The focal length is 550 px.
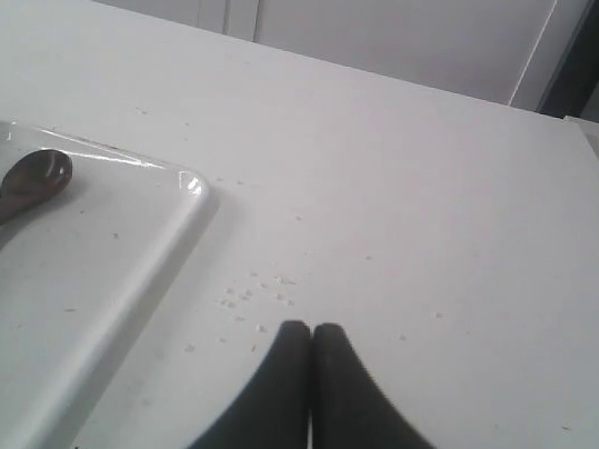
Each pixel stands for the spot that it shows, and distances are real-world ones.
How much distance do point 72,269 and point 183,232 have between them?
75 millimetres

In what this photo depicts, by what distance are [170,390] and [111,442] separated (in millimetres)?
37

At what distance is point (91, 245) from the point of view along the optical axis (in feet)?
1.210

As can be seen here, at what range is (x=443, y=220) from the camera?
0.447 metres

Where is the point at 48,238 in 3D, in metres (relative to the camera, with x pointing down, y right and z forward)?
(0.009, -0.165, 0.367)

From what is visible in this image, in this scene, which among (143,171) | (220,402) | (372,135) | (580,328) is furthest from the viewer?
(372,135)

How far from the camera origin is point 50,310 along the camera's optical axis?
319 mm

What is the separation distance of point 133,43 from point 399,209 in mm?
381

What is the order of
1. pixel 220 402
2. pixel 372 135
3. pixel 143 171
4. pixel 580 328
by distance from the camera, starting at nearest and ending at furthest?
pixel 220 402, pixel 580 328, pixel 143 171, pixel 372 135

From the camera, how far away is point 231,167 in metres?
0.460

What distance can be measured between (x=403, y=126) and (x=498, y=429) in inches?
13.91

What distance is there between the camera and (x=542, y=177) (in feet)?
1.736

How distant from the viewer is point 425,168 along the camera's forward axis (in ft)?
1.663

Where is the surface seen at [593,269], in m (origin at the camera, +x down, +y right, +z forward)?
(0.035, 0.226, 0.420)

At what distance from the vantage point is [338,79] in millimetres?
646

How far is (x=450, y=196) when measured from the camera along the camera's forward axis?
47.6 centimetres

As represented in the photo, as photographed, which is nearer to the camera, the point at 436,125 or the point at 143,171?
the point at 143,171

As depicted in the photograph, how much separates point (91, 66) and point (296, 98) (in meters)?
0.212

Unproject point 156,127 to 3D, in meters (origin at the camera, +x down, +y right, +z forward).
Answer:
(-0.087, -0.128, 0.492)

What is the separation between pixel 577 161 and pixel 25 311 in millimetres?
525

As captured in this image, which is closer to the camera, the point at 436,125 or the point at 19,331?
the point at 19,331

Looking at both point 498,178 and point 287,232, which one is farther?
point 498,178

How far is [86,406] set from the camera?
27.5cm
